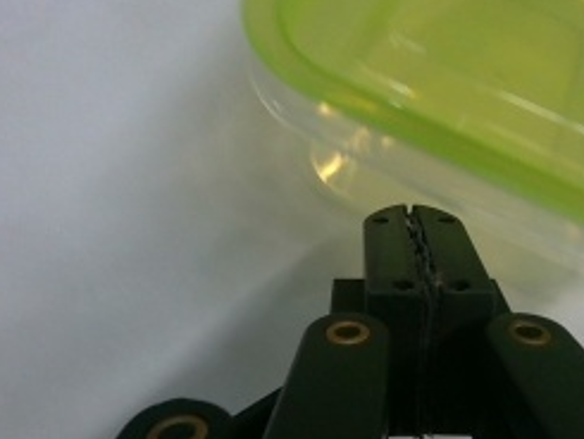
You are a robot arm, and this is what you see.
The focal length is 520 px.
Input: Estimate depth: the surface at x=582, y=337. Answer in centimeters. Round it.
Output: Approx. 12 cm.
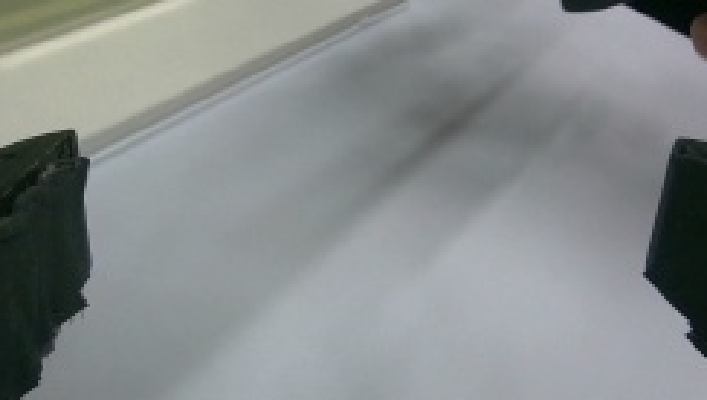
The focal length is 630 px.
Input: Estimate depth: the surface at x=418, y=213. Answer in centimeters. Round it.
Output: Approx. 26 cm.
